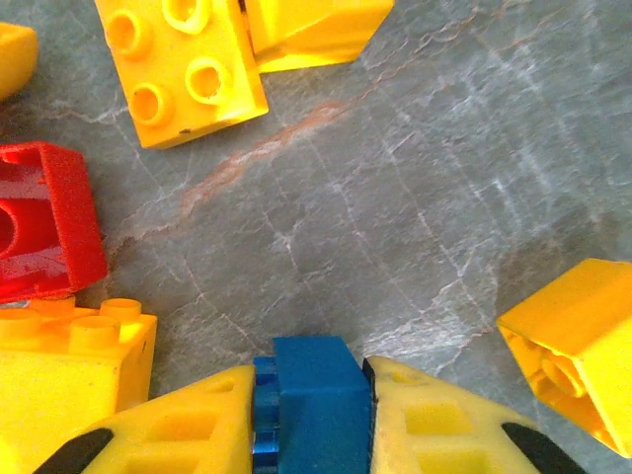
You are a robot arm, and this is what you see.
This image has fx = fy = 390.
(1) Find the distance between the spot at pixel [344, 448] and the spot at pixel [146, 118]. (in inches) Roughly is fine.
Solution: approximately 3 in
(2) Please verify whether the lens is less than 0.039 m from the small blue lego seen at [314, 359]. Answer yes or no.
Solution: no
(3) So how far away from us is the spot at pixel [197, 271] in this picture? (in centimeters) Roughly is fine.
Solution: approximately 11 cm
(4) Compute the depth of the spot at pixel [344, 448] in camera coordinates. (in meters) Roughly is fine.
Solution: approximately 0.08 m
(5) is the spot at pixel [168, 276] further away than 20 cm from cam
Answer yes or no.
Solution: no
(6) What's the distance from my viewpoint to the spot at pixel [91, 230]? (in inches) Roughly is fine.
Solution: approximately 4 in
